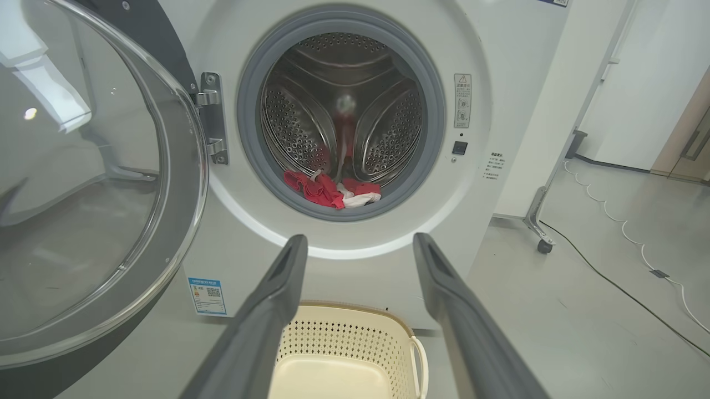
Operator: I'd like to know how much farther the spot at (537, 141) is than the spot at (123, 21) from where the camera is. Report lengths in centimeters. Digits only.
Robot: 79.7
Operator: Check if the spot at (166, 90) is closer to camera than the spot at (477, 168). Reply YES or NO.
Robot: YES
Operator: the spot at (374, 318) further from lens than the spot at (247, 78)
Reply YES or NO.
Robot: YES
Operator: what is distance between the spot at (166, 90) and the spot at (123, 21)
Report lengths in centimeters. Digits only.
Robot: 6.3
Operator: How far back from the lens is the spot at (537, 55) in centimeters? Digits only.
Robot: 36.0
